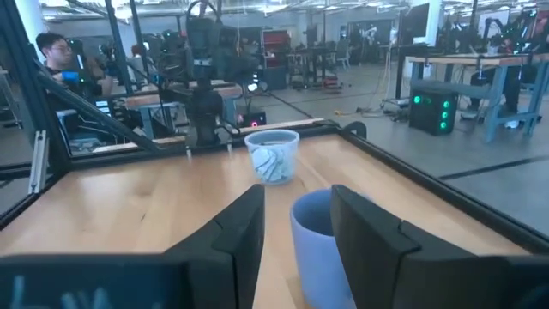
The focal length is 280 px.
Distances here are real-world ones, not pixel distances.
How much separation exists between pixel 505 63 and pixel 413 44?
129.5cm

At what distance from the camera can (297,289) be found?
29.8cm

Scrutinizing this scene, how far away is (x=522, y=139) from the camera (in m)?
2.837

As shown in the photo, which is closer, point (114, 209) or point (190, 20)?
point (114, 209)

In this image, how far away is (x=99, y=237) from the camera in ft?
1.353

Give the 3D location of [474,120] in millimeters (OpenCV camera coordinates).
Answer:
(2399, -383, 3294)

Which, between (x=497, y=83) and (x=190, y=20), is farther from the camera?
(x=497, y=83)

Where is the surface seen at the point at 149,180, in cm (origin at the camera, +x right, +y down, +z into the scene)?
(-26.6, 6.0, 58.5)

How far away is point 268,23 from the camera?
4.397 metres

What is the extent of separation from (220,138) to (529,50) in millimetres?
3529

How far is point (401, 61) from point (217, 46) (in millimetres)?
4068

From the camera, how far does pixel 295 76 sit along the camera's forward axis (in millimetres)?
4703

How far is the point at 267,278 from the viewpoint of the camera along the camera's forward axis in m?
0.315

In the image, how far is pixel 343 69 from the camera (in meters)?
4.779

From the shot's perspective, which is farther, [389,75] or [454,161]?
[389,75]

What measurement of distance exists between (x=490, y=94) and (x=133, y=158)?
3375 mm

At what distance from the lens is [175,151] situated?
0.712 m

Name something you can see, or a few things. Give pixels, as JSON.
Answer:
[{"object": "person", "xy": [51, 51]}]
